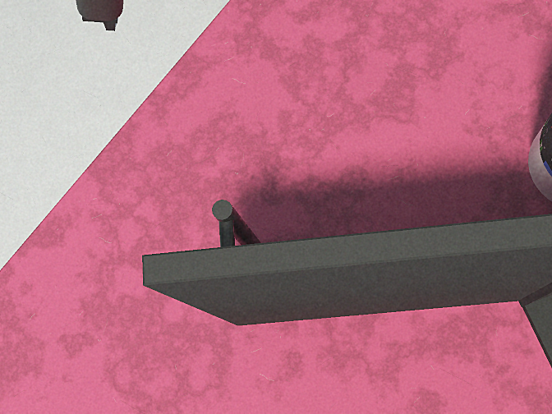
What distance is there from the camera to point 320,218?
58.6cm

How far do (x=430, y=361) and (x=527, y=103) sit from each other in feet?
0.710

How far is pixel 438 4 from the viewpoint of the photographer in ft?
2.019

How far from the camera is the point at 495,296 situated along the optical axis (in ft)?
1.643

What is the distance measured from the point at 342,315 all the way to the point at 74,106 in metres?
1.175

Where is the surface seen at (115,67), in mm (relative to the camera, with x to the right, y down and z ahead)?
(-346, -300, 1589)

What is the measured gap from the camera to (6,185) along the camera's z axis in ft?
5.109

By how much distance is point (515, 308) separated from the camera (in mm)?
552

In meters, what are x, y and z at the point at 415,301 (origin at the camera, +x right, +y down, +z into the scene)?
(0.092, 0.062, 0.491)

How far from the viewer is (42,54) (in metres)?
1.618

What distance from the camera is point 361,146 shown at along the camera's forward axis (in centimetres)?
59.5

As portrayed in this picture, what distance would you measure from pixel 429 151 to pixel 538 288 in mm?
155

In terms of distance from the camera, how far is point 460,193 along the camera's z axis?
577mm

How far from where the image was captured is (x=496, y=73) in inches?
23.44

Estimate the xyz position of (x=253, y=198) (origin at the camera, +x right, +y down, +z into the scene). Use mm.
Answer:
(-18, -7, 597)

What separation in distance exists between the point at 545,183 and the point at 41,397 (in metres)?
0.421
